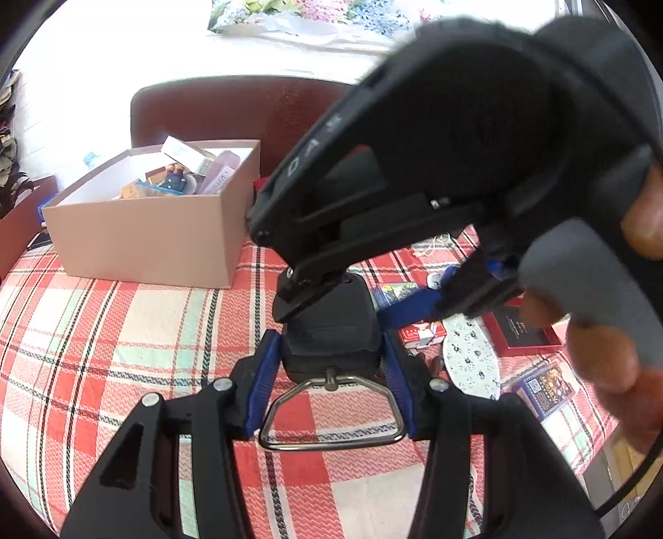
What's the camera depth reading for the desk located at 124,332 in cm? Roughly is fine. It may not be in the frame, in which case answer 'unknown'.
20 centimetres.
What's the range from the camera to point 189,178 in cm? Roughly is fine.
24 centimetres.
